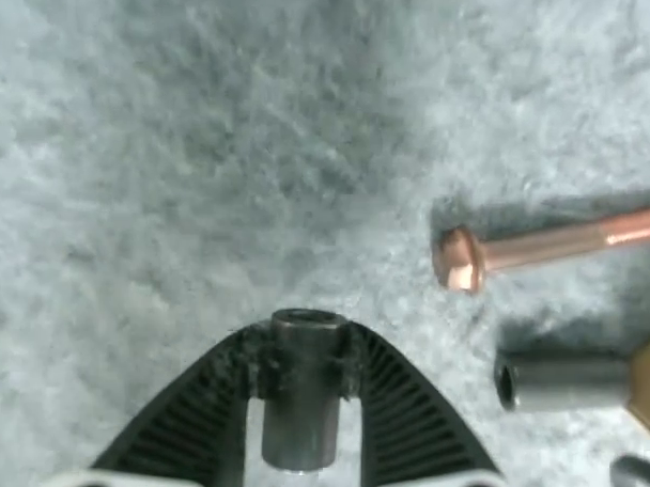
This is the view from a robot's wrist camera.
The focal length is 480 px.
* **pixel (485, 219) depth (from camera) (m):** 0.140
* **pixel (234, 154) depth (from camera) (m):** 0.135
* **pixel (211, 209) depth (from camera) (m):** 0.139
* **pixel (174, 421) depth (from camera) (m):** 0.086
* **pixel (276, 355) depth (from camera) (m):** 0.106
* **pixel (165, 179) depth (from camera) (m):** 0.137
